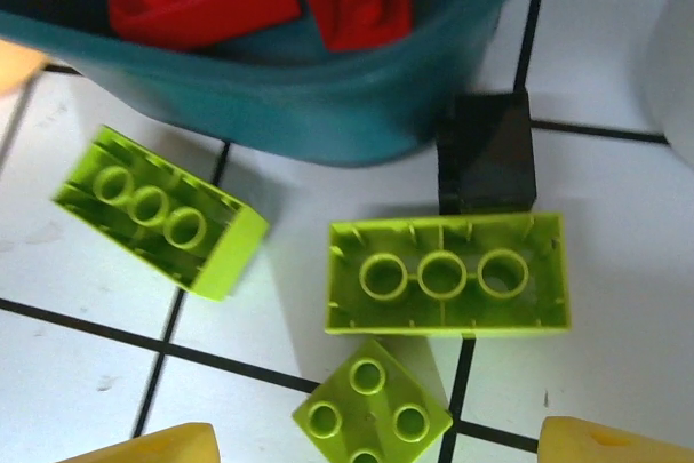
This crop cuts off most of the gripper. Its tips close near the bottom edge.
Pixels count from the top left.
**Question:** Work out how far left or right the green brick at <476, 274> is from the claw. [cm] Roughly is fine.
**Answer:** 3 to the right

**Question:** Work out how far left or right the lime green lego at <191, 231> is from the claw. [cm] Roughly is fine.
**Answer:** 6 to the left

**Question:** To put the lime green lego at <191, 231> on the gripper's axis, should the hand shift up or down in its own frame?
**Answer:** up

